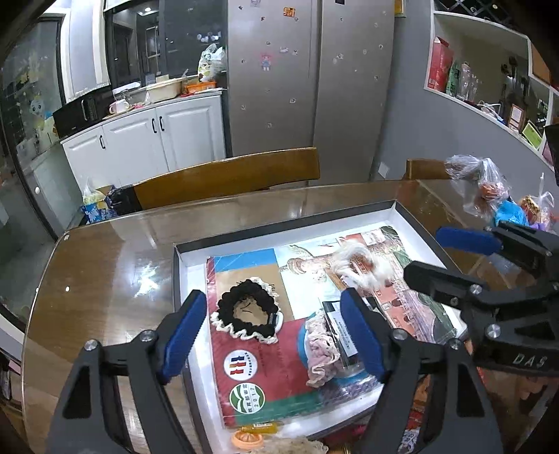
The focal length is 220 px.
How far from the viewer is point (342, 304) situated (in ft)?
0.369

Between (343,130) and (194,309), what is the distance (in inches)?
48.82

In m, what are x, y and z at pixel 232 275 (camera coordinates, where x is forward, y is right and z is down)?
(0.229, -0.045, 0.045)

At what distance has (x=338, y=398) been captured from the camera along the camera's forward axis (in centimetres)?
13.7

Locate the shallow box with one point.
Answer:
(287, 229)

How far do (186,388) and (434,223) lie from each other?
17.13 inches

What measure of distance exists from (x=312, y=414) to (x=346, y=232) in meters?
0.220

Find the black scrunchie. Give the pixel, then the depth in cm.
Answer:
[247,315], 19.7 cm

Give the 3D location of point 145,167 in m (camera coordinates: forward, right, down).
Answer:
(1.330, -0.941, -0.493)

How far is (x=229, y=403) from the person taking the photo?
135mm

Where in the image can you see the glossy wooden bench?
[104, 266]

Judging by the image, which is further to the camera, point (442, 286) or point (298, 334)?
point (298, 334)

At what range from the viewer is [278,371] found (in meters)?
0.158

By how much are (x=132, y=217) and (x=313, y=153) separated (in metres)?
0.374

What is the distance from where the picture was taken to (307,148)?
0.421 metres

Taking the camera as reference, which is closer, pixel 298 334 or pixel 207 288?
pixel 298 334

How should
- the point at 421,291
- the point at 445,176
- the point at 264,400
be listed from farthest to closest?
the point at 445,176
the point at 264,400
the point at 421,291

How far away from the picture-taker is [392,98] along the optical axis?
0.951 meters

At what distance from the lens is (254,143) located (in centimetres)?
104.6

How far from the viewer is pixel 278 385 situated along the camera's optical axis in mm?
148
